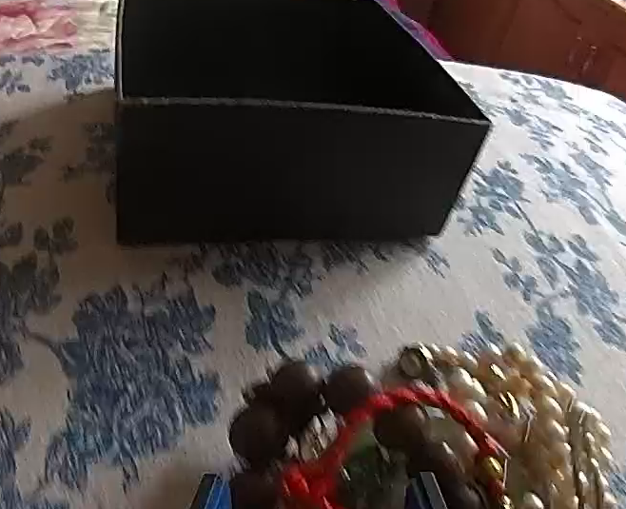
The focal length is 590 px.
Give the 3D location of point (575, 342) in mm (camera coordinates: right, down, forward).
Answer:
(101, 31, 209)

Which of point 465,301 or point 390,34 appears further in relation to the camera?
point 390,34

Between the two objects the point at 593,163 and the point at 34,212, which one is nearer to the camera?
the point at 34,212

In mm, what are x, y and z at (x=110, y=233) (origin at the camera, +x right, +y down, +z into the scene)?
(-71, -9, 197)

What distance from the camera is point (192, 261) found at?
0.640 ft

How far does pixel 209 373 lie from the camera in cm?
16.4

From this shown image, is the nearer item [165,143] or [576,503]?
[576,503]

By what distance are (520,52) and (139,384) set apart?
168.4 centimetres

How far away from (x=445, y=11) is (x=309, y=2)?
1.755 m

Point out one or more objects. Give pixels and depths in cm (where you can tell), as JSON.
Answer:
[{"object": "dark wooden bead bracelet", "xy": [293, 397]}, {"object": "red cord", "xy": [322, 492]}, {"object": "open black box", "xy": [283, 153], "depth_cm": 18.2}, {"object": "pearl necklace", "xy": [550, 449]}]

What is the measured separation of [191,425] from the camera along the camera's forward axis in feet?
0.492

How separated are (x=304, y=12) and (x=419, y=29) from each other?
43.51 inches

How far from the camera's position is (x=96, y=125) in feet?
0.808

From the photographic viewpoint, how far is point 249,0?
0.260 meters

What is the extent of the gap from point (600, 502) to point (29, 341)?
173mm

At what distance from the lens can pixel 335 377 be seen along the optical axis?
0.135 meters

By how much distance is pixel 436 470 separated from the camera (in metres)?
0.128

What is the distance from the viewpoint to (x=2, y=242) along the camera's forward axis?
0.184 metres
